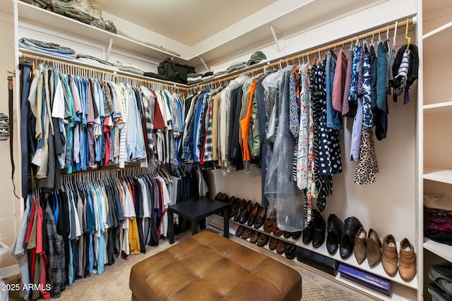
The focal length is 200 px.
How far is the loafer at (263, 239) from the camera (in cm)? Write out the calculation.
Edge pixels: (264, 234), (260, 246)
Actual size ≈ 13.8 cm
Size in the image = √((264 - 260)² + (246 - 234)²) = 13 px
Distance from the camera = focal length · actual size / size in the image = 200 · 13.8 / 13 = 212.3 cm
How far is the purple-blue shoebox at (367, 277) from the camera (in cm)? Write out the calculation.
Edge pixels: (338, 268), (390, 288)
Actual size ≈ 39.5 cm
Size in the image = √((390 - 338)² + (288 - 268)²) = 56 px
Distance from the camera = focal length · actual size / size in the image = 200 · 39.5 / 56 = 141.1 cm
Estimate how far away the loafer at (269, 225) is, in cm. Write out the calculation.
Edge pixels: (269, 217), (269, 233)
Actual size ≈ 15.2 cm
Size in the image = 233 - 217 = 16 px
Distance from the camera = focal length · actual size / size in the image = 200 · 15.2 / 16 = 190.0 cm
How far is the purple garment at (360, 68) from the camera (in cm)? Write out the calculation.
Edge pixels: (361, 46), (359, 97)
Actual size ≈ 31.3 cm
Size in the image = √((361 - 359)² + (97 - 46)²) = 51 px
Distance from the camera = focal length · actual size / size in the image = 200 · 31.3 / 51 = 122.7 cm
